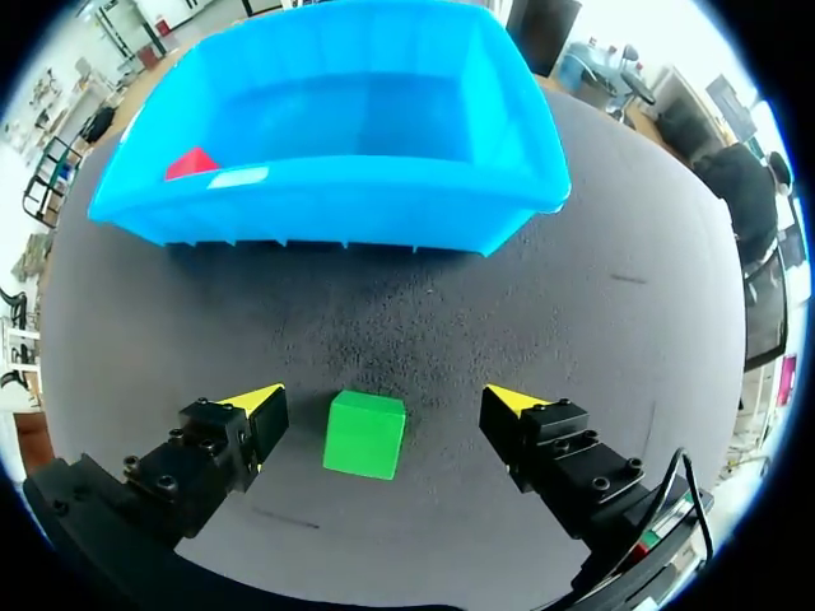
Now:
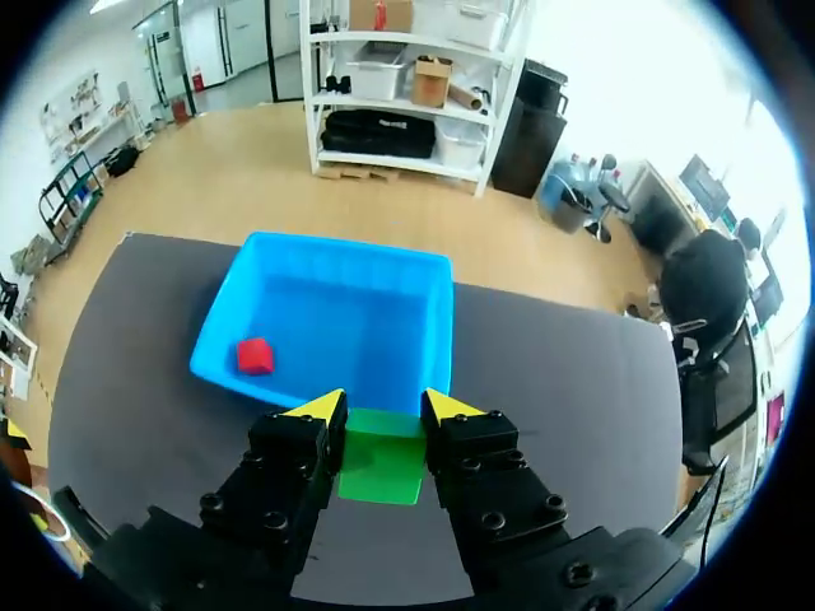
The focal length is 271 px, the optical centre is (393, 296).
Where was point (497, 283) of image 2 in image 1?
hidden
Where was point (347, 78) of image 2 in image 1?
out of view
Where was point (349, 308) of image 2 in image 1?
[338, 96]
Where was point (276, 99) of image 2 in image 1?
[251, 14]
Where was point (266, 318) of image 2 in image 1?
[218, 140]
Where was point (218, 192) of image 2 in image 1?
hidden
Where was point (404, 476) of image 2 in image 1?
moved
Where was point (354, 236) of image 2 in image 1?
hidden
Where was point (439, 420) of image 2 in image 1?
on the gripper
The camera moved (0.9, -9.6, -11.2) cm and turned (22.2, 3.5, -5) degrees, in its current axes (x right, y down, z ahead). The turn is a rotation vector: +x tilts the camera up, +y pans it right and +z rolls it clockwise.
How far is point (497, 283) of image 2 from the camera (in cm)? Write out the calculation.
Match in image 1: hidden, so can't triangulate
Estimated depth ≈ 126.3 cm
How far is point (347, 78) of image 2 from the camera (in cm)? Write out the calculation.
Match in image 1: out of view, so can't triangulate
Estimated depth ≈ 115.7 cm
